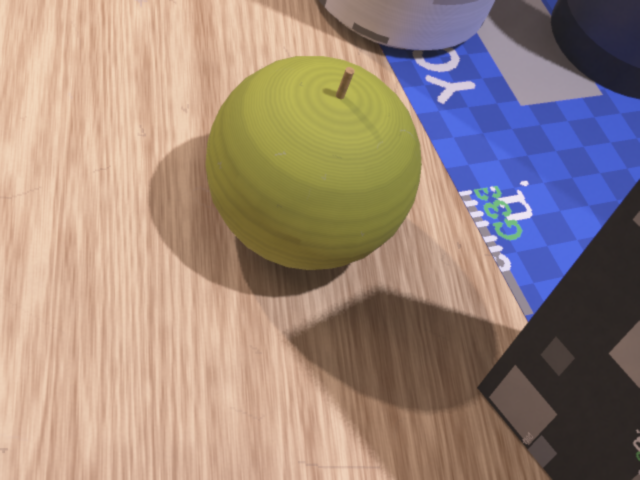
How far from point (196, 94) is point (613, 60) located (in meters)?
0.161

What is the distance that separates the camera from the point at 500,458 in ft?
1.035

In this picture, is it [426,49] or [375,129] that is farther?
[426,49]

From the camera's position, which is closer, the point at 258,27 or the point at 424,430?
the point at 424,430

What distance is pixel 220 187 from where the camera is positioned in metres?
0.308

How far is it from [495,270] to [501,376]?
2.02 inches

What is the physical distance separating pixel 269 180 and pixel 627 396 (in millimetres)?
109

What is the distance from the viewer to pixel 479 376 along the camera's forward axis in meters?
0.330

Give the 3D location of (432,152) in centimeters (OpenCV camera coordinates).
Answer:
(3.9, -3.1, 38.0)

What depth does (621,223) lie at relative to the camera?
256 millimetres

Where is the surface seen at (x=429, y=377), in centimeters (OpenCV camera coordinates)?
(3.3, 4.1, 32.6)

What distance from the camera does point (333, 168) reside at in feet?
0.961

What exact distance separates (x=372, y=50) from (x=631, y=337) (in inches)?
6.87

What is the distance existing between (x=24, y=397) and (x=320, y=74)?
0.391ft

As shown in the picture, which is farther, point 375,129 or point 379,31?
point 379,31

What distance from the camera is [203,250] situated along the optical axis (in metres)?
0.331

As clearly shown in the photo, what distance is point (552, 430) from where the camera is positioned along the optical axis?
0.306m

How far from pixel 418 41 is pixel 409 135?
97 millimetres

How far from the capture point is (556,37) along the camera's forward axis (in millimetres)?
433

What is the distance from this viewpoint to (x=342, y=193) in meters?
0.295

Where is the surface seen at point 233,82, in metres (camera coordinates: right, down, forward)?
(-0.030, -0.054, 0.376)
